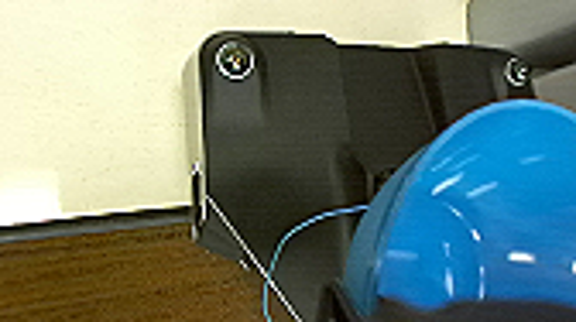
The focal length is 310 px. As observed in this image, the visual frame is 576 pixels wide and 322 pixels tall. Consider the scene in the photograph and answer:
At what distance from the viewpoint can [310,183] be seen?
17.48 inches

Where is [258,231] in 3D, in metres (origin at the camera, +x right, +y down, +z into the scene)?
(-0.039, 0.093, 0.414)

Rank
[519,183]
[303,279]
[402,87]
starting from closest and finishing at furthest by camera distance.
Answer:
[519,183]
[303,279]
[402,87]

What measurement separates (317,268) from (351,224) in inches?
3.08

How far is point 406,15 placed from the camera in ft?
2.93

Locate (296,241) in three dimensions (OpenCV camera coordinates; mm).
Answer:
(12, 109, 420)

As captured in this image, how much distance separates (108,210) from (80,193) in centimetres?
7.1

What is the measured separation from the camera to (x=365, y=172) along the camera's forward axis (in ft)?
1.43

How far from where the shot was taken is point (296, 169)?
1.462 feet

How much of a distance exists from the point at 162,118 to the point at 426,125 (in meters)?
0.56

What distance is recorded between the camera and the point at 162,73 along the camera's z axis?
71.7 centimetres

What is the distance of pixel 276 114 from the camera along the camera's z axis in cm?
45.8

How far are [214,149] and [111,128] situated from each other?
1.288ft

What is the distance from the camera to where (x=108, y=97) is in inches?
27.25

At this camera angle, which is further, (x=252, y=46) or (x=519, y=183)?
(x=252, y=46)

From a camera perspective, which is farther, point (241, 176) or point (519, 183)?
point (241, 176)

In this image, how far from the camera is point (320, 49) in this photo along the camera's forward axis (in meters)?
0.49

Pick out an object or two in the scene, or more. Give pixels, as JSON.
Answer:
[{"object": "blue bowl", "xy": [481, 214]}]
